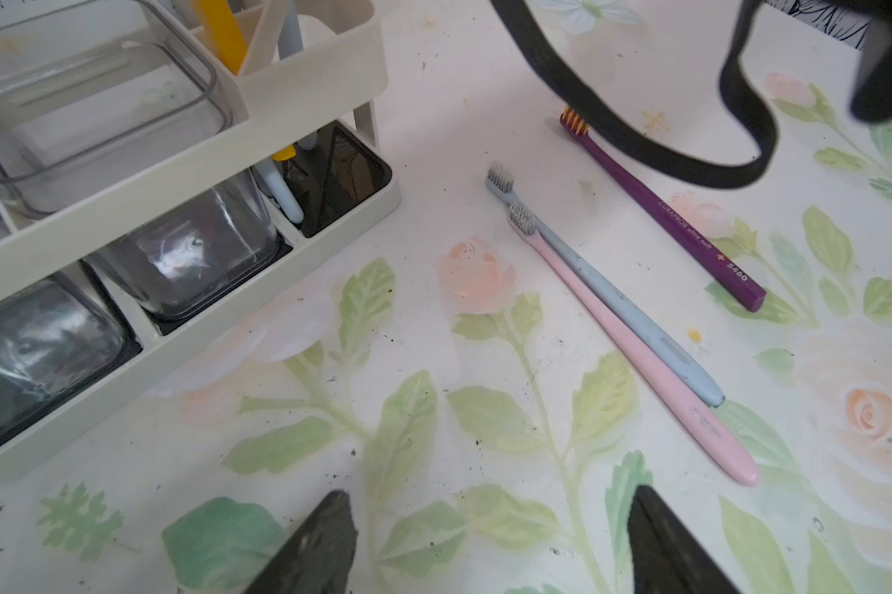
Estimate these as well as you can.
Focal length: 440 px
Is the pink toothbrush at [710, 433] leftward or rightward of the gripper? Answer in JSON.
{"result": "right"}
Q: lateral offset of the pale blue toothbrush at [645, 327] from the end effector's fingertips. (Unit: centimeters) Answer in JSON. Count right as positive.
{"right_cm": 8.4}
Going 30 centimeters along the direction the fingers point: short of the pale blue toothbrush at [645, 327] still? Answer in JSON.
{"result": false}
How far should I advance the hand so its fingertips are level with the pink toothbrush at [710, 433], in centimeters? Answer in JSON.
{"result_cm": 9.6}
